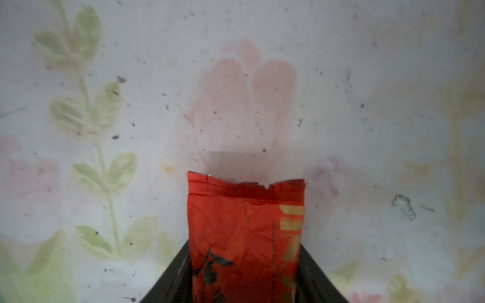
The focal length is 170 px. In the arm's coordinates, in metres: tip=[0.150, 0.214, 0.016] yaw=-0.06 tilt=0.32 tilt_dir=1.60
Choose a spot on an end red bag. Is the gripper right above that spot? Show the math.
End red bag: pixel (245, 219)
Where the gripper would land: (241, 244)
Offset right in the picture ~ 0.001 m
Offset up in the picture ~ 0.026 m
Picture right, in the arm's axes = (cos(yaw), sin(yaw)) = (cos(-0.06), sin(-0.06)) = (0.998, -0.060)
Picture up, in the arm's axes = (-sin(yaw), cos(yaw)) = (0.060, 0.998)
Move = offset right * picture right + offset up * picture up = 0.001 * (0.998, -0.060) + 0.026 * (0.060, 0.998) = (0.003, 0.026) m
New position = tip + move = (0.150, 0.214) + (0.003, 0.026) = (0.153, 0.240) m
Length of the move = sqrt(0.003**2 + 0.026**2) = 0.026 m
Lined up (within 0.02 m)? 0.026 >= 0.02, so no
